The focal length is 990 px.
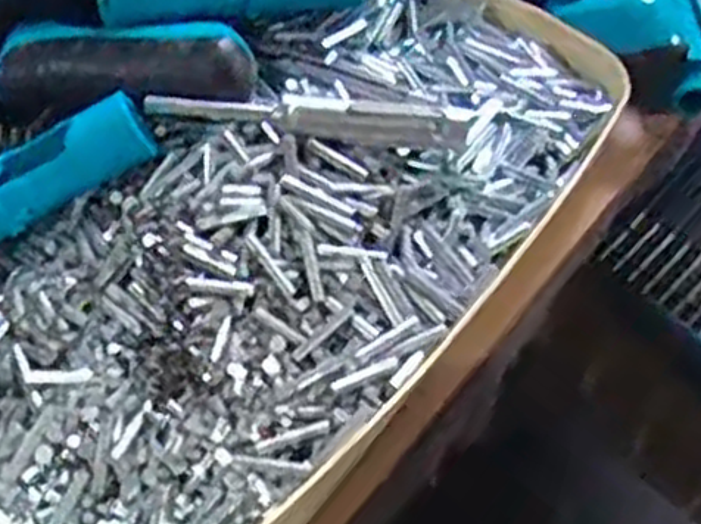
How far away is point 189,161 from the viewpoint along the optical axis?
0.40 m

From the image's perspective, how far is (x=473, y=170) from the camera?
1.361 feet

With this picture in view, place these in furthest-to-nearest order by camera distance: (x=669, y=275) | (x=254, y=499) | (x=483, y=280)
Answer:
(x=669, y=275)
(x=483, y=280)
(x=254, y=499)

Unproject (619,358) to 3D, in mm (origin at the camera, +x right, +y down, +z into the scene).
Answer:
(241, 86, 887)

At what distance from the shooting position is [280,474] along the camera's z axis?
0.34 meters

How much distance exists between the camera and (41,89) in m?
0.43

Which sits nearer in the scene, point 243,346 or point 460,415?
point 243,346

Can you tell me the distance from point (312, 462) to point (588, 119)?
0.21m

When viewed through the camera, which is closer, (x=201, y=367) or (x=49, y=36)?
(x=201, y=367)

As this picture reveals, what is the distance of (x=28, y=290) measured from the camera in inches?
15.41

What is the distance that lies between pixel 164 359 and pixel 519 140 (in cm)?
18.0

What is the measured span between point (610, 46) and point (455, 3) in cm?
7.9

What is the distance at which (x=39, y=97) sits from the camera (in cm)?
42.7

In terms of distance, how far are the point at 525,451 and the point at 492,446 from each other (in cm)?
2.0

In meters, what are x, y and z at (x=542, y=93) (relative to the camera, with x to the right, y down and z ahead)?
(0.088, -0.077, 0.449)

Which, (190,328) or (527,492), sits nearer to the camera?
(190,328)

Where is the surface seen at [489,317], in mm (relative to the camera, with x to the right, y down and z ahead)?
(62, 25, 443)

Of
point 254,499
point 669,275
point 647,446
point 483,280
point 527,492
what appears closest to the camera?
point 254,499

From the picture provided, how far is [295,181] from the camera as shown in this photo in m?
0.39

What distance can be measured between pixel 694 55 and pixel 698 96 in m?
0.02

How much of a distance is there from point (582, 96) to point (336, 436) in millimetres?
211

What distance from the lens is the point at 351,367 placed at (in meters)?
0.36

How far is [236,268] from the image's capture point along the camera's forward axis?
0.38m
